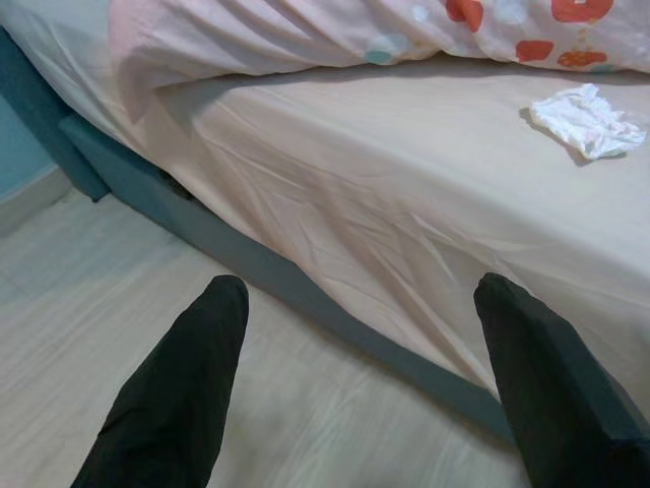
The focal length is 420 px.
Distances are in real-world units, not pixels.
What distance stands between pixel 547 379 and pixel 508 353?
1.6cm

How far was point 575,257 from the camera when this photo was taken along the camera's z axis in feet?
0.88

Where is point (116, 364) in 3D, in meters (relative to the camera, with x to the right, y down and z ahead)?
(-0.343, 0.195, 0.665)

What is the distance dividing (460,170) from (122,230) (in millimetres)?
741

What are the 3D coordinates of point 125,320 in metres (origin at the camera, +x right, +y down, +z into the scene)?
(-0.351, 0.134, 0.712)

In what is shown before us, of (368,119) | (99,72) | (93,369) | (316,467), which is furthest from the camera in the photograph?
(93,369)

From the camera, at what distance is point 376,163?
319 millimetres

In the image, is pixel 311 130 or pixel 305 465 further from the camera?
pixel 305 465

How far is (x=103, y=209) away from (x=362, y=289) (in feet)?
2.26

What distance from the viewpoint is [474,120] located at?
31.5 cm

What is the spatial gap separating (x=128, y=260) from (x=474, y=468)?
678 millimetres

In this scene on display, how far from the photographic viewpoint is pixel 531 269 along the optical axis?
28.5 centimetres

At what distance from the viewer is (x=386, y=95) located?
1.104 ft

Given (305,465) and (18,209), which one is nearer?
(305,465)

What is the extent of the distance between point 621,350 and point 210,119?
380 mm

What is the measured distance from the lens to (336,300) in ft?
1.46

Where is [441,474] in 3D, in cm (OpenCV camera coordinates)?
(15.0, 30.8, 55.1)

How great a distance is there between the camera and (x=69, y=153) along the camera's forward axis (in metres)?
0.76

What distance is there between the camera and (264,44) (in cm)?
32.2

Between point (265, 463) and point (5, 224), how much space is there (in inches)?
27.28

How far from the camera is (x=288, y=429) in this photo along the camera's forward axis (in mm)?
592

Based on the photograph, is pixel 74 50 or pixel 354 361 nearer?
pixel 74 50

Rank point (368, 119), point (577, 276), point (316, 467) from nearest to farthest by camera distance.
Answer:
point (577, 276)
point (368, 119)
point (316, 467)
